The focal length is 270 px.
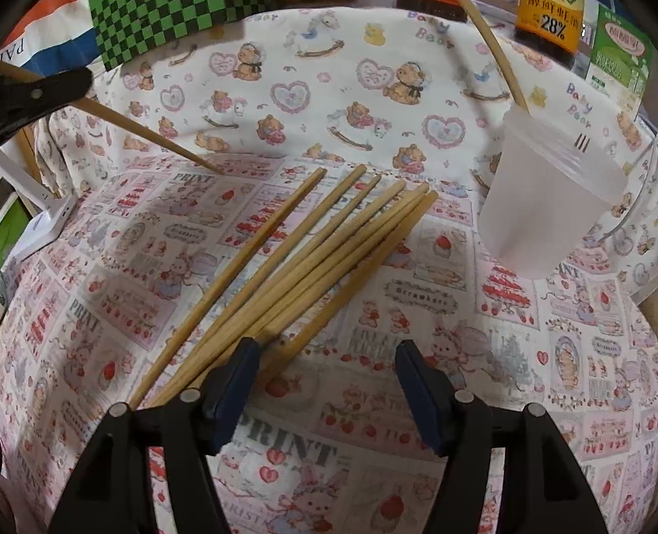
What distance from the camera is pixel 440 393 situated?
7.6 centimetres

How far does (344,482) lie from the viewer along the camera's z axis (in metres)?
0.09

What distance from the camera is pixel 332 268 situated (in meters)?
0.16

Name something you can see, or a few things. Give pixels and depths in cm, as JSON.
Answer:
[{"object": "patterned tablecloth", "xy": [373, 423], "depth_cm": 10.6}, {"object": "frosted plastic cup", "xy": [543, 208], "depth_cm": 11.3}]

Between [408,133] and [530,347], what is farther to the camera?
[408,133]

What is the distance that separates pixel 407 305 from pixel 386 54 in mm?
176

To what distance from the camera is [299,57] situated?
160 millimetres

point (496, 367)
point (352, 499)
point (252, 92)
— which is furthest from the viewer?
point (252, 92)

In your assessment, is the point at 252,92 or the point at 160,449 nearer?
the point at 160,449

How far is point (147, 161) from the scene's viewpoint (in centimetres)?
26.6

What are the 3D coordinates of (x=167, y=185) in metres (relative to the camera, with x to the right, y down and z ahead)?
(-0.163, -0.084, 0.226)

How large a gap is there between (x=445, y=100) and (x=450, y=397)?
0.20m

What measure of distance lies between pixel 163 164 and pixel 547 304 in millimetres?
398

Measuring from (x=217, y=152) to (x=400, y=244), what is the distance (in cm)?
22.0

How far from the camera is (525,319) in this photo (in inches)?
5.32

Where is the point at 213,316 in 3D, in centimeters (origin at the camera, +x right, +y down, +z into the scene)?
(-6.6, 2.8, 14.0)

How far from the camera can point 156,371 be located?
0.384ft

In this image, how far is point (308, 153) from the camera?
237mm
